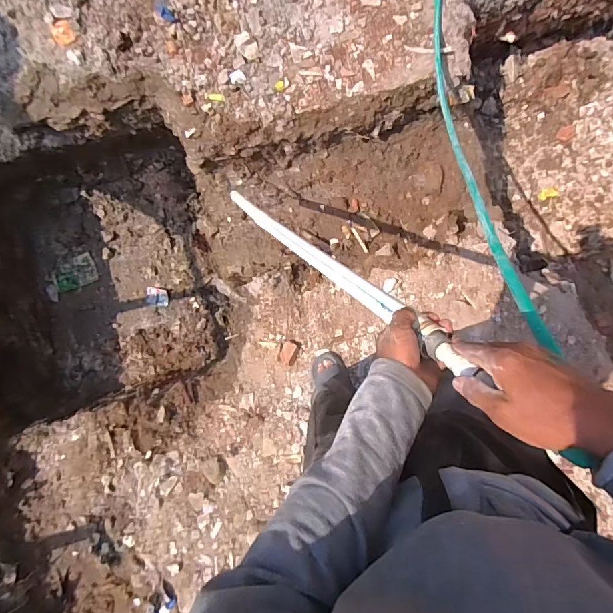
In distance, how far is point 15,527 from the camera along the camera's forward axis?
4.686ft

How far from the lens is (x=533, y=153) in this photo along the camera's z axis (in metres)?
1.69

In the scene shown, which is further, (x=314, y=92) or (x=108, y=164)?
(x=108, y=164)

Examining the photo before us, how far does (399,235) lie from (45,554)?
1.56m

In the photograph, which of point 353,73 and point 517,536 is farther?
point 353,73

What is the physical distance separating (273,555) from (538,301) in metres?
1.20

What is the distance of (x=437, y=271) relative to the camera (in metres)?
1.24

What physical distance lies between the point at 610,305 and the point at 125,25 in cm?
182.1

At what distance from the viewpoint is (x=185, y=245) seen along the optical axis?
5.906 feet

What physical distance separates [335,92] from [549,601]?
4.139ft

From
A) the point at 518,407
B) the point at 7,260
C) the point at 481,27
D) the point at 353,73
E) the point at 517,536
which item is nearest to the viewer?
the point at 517,536

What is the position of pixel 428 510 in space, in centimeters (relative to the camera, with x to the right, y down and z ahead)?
(10.2, 16.6, 34.2)

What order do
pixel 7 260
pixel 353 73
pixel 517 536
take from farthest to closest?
pixel 7 260
pixel 353 73
pixel 517 536

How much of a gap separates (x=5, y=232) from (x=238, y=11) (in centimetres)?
125.1

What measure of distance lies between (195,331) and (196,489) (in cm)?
78.8

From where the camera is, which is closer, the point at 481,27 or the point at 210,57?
the point at 210,57

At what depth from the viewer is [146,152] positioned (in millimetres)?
1735

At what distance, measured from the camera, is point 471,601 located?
236 millimetres

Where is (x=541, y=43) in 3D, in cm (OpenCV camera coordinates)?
(98.7, -110.8, 155.6)

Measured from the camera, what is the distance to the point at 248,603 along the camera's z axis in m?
0.28

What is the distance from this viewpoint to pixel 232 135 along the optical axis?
1253 millimetres

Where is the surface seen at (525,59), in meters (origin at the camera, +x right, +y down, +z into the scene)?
(0.922, -1.046, 1.573)

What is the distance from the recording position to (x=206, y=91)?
1.23m
